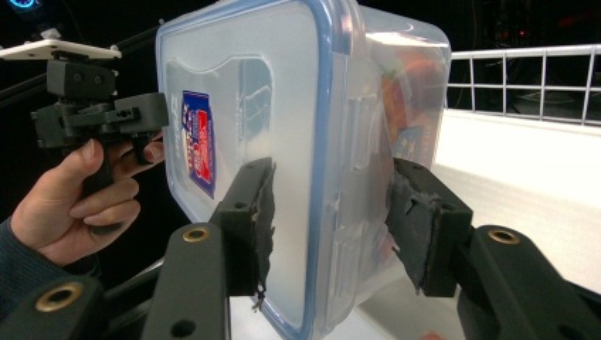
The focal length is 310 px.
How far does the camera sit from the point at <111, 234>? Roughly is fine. 27 cm
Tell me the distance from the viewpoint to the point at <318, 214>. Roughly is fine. 9 cm
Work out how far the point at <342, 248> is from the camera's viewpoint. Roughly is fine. 10 cm
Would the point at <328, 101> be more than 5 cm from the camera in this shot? Yep
